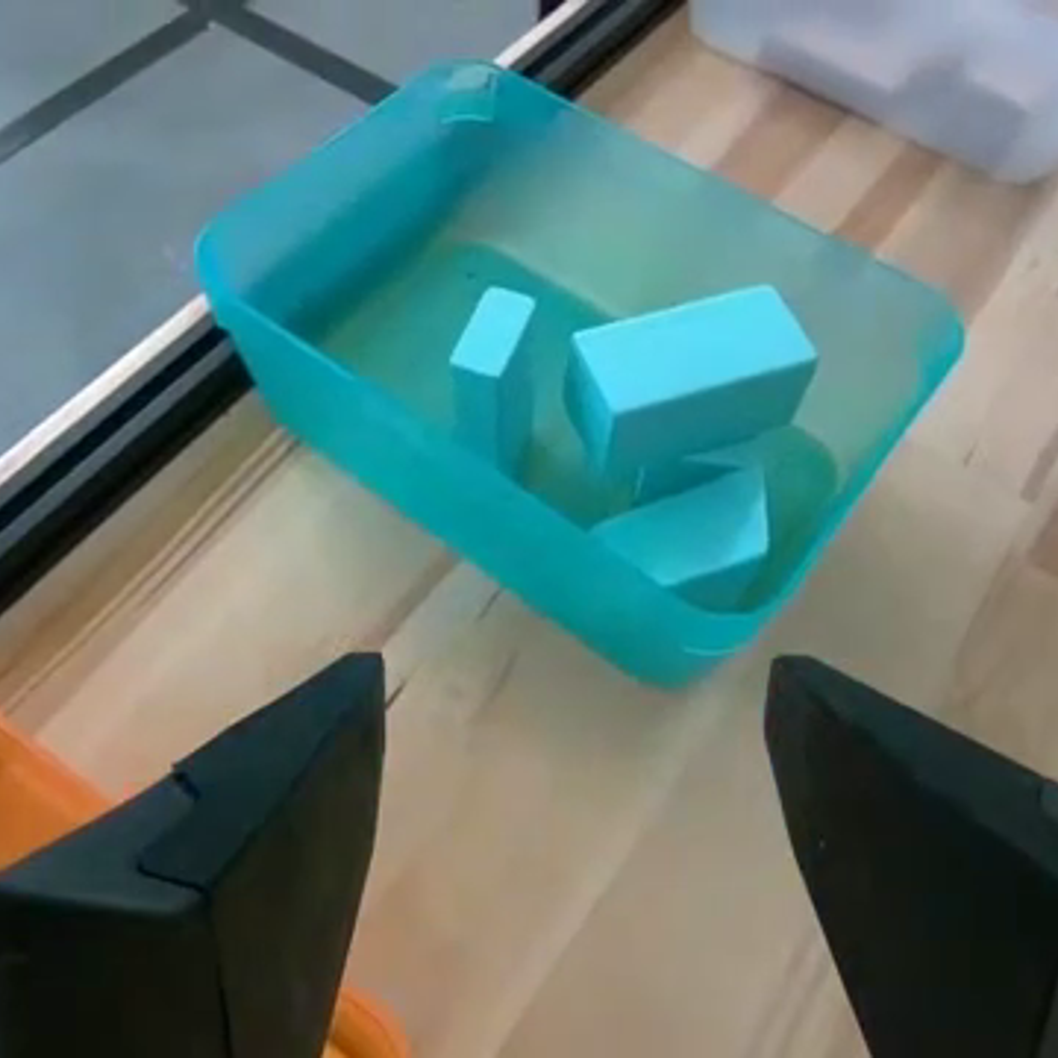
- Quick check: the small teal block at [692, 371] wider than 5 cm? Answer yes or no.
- No
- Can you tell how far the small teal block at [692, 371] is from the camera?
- About 24.8 cm
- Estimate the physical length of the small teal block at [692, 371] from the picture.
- About 6.5 cm
